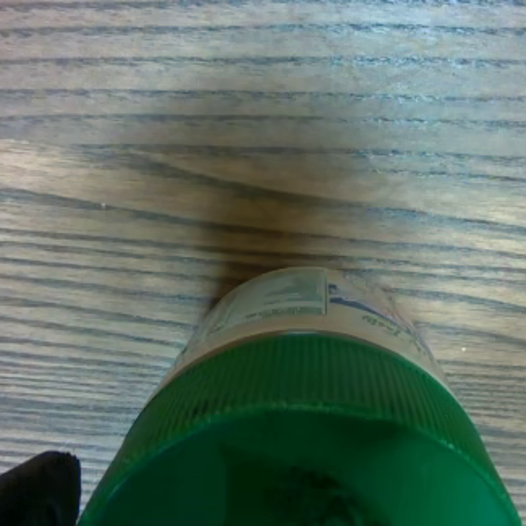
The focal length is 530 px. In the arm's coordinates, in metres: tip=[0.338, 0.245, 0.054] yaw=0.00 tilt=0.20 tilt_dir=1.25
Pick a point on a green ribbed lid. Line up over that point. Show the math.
Green ribbed lid: pixel (301, 471)
Where the gripper would land: (322, 361)
Error right in the image ≈ -0.006 m
Error up in the image ≈ 0.016 m, after correcting for the viewing angle (in raw pixels, the point is below the landing spot)
Image right, in the arm's axes = (cos(yaw), sin(yaw)) = (cos(0.00), sin(0.00)) = (1.000, 0.000)
Image up, in the arm's axes = (-sin(yaw), cos(yaw)) = (0.000, 1.000)
Move = error right × image right + error up × image up = -0.006 × (1.000, 0.000) + 0.016 × (0.000, 1.000) = (-0.006, 0.016) m
New position = tip + move = (0.338, 0.245) + (-0.006, 0.016) = (0.332, 0.261) m
Length of the move = √((-0.006)² + 0.016²) = 0.017 m
Already lined up (within 0.02 m)? 0.017 < 0.02, so yes
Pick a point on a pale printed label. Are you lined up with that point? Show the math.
Pale printed label: pixel (298, 300)
Where the gripper would land: (322, 361)
Error right in the image ≈ -0.007 m
Error up in the image ≈ 0.028 m
Image right, in the arm's axes = (cos(yaw), sin(yaw)) = (cos(0.00), sin(0.00)) = (1.000, 0.000)
Image up, in the arm's axes = (-sin(yaw), cos(yaw)) = (0.000, 1.000)
Move = error right × image right + error up × image up = -0.007 × (1.000, 0.000) + 0.028 × (0.000, 1.000) = (-0.007, 0.028) m
New position = tip + move = (0.338, 0.245) + (-0.007, 0.028) = (0.331, 0.273) m
Length of the move = √((-0.007)² + 0.028²) = 0.029 m
Lined up (within 0.02 m)? 0.029 ≥ 0.02, so no
